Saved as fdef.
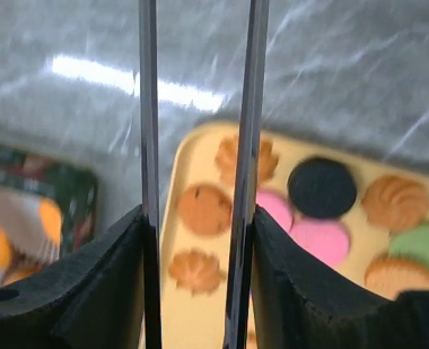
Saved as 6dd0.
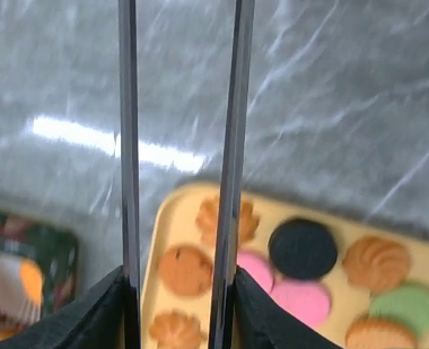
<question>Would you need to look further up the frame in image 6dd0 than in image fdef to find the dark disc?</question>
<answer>No</answer>
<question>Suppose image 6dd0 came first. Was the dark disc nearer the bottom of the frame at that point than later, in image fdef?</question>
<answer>Yes</answer>
